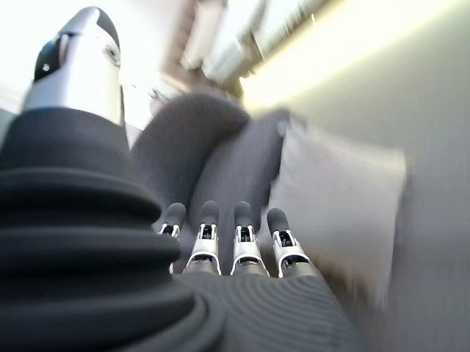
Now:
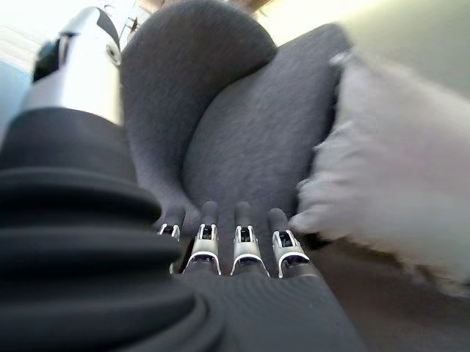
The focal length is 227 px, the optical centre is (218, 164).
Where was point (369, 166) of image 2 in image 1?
[303, 197]
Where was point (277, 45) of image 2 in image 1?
[248, 119]
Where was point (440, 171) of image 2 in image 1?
[349, 197]
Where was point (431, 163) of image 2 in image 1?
[343, 192]
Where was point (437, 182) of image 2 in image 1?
[349, 205]
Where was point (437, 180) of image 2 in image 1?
[348, 203]
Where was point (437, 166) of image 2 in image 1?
[347, 194]
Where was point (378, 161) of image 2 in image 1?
[308, 193]
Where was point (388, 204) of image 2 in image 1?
[318, 221]
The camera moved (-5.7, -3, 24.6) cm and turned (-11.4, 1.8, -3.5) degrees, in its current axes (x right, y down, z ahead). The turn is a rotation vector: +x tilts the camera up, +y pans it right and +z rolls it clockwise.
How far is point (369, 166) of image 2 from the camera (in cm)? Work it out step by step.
In image 1: (303, 197)
Lens distortion: too large to triangulate
Depth by eye ~ 42.8 cm
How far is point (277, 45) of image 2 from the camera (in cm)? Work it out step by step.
In image 1: (248, 119)
Lens distortion: small
Without the rotation = (248, 119) rotated by (11.4, -1.8, 3.5) degrees = (247, 72)
Disparity in x = 247 - 277 = -30 px
Pixels from centre = 247 - 218 = 29 px
Depth = (focal length * move right - pixels from centre * move ahead) / disparity = (227 * (-5.7) - 29 * 24.6) / (-30) = (-1293.9 - 713.4) / (-30) = -2007.3 / (-30) = 66.9 cm
